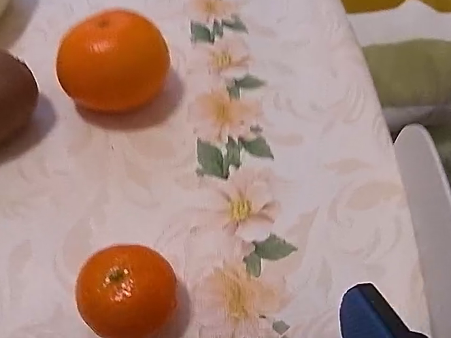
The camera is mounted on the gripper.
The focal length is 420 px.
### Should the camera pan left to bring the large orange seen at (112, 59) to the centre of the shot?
yes

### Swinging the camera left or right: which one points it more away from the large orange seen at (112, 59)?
right

